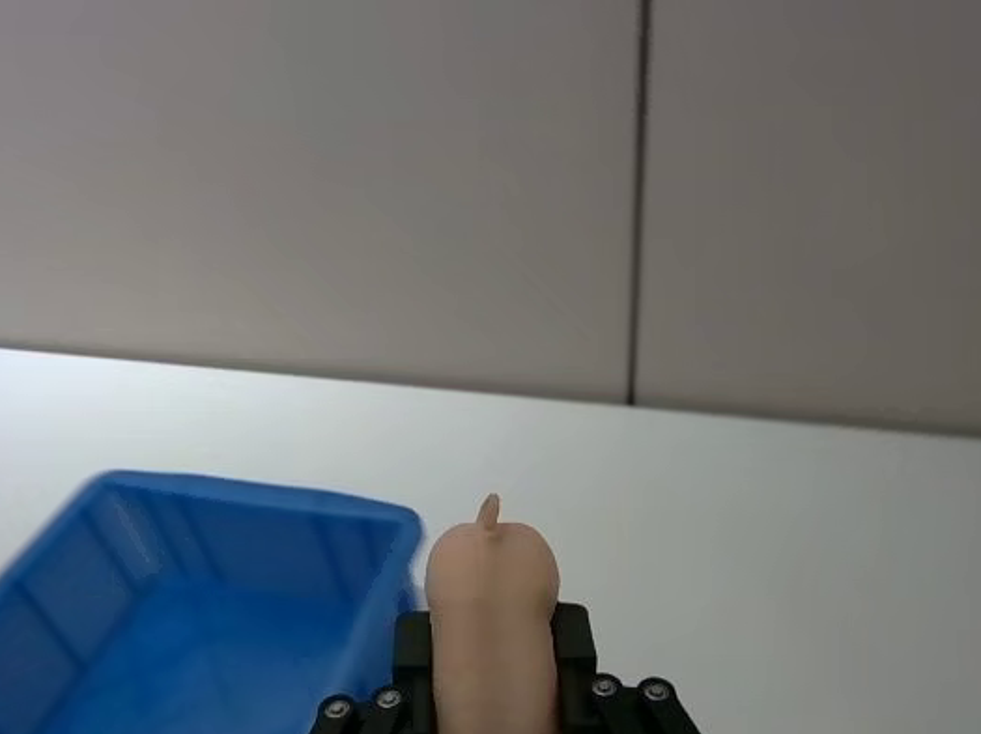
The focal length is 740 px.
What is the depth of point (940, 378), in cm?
40.9
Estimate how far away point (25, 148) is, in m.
0.496
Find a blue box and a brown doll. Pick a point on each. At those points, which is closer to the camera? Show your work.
Blue box: pixel (101, 729), depth ≈ 33.5 cm
Brown doll: pixel (492, 570), depth ≈ 16.5 cm
Compare the depths: 16.5 < 33.5
Closer to the camera: brown doll
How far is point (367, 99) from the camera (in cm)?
40.9
